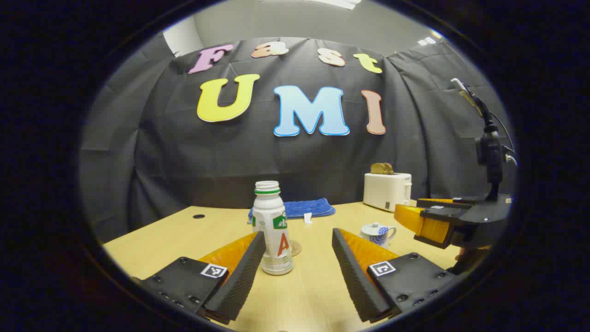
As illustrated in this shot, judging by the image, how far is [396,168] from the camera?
2.318 ft

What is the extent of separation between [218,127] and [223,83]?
0.33 m

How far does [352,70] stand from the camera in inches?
27.95

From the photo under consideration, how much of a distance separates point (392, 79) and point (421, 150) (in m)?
0.64

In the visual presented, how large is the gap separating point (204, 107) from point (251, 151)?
0.42m

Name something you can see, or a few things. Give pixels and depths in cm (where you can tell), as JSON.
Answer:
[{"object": "wooden table", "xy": [184, 235], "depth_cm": 32.8}, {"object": "white water bottle", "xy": [272, 228]}, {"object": "round coaster", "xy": [295, 247], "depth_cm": 31.9}]

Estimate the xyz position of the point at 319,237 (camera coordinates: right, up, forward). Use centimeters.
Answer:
(6.9, -22.1, 37.5)

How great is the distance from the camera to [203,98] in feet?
2.09

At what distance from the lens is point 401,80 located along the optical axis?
74.1 cm

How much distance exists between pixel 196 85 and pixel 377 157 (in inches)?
47.56

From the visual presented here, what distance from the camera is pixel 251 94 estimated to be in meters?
0.66

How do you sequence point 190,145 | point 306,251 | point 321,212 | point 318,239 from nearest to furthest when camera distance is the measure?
point 306,251, point 318,239, point 321,212, point 190,145

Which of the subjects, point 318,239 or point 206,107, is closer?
point 318,239

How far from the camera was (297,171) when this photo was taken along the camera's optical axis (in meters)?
0.67

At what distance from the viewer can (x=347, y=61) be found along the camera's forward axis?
28.03 inches

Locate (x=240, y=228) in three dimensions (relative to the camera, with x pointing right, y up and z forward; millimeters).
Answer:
(-187, -232, 443)

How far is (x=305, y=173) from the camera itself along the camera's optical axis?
2.205 feet

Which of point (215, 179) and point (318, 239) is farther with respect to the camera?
point (215, 179)
